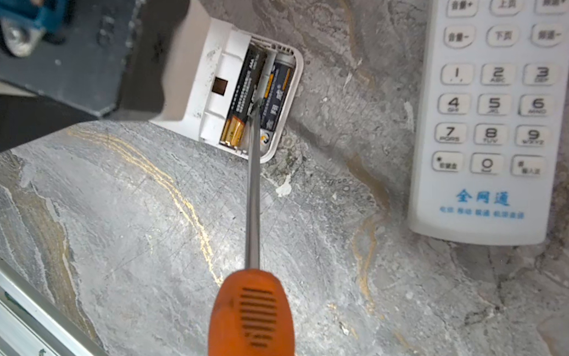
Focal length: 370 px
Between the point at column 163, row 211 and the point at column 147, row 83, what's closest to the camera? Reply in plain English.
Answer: The point at column 163, row 211 and the point at column 147, row 83 differ in depth, and the closer of them is the point at column 147, row 83.
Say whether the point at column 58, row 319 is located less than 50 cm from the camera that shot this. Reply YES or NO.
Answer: YES
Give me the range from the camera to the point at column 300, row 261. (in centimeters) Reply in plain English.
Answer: The estimated depth of the point at column 300, row 261 from the camera is 19 cm.
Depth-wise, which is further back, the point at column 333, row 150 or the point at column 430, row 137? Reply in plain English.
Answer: Seen from the camera, of the point at column 333, row 150 and the point at column 430, row 137 the further one is the point at column 333, row 150.
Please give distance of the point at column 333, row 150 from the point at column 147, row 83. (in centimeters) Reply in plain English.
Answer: The point at column 333, row 150 and the point at column 147, row 83 sit about 12 cm from each other.
